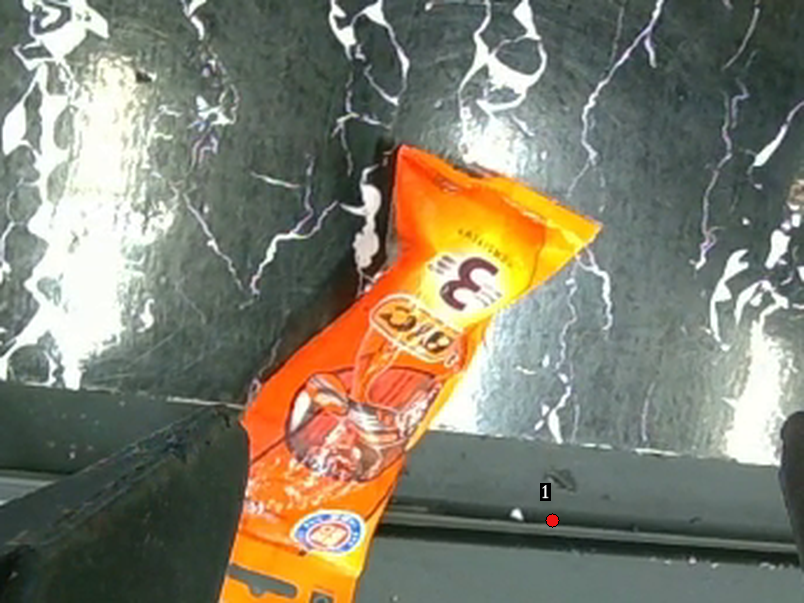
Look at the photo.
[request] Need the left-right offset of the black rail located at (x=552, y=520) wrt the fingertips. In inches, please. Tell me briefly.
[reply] Maybe 0.4 inches to the right.
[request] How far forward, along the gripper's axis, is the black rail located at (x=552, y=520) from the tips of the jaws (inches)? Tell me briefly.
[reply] It's 3.8 inches.
